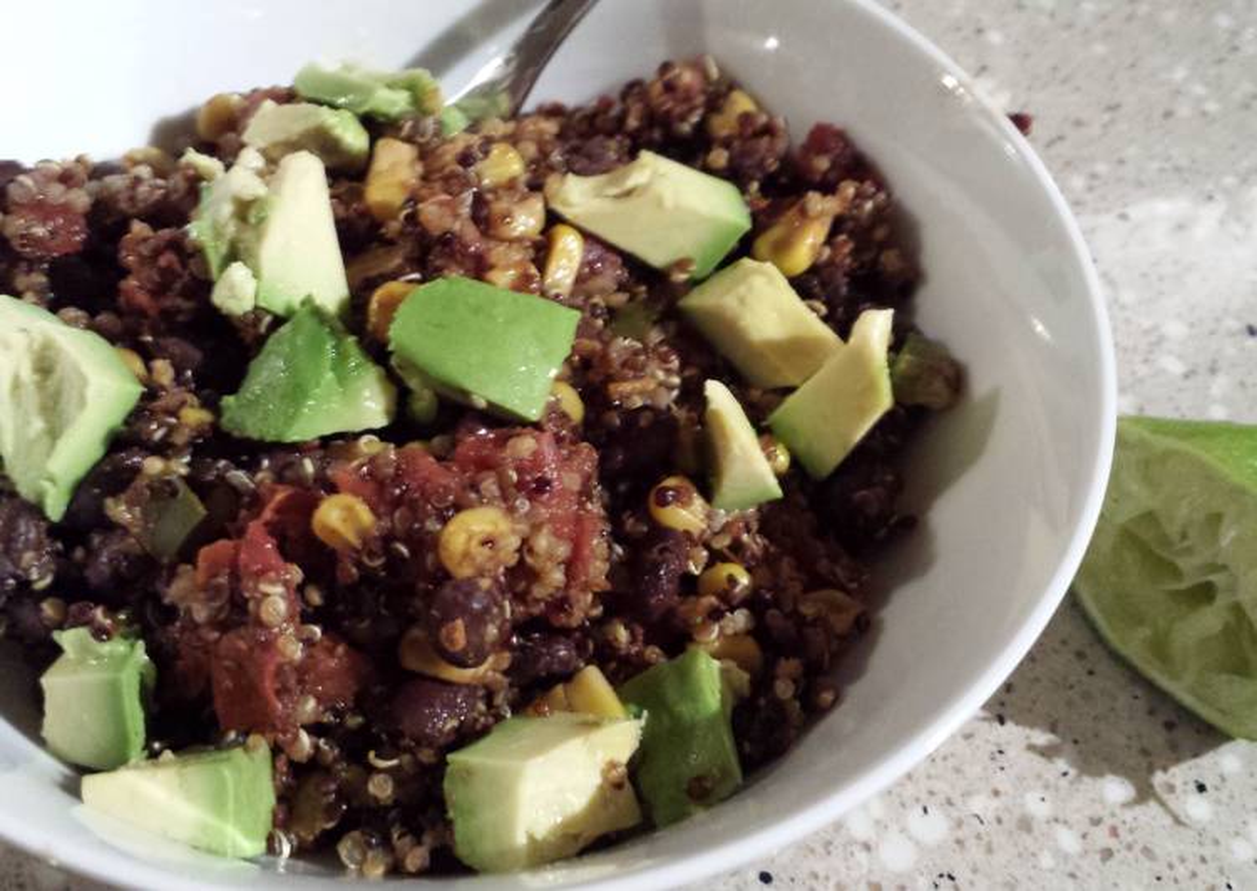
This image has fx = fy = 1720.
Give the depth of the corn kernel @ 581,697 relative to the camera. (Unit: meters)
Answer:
0.224m
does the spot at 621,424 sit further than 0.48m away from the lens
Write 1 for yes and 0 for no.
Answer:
0
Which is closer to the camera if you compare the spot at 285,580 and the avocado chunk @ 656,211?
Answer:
The spot at 285,580
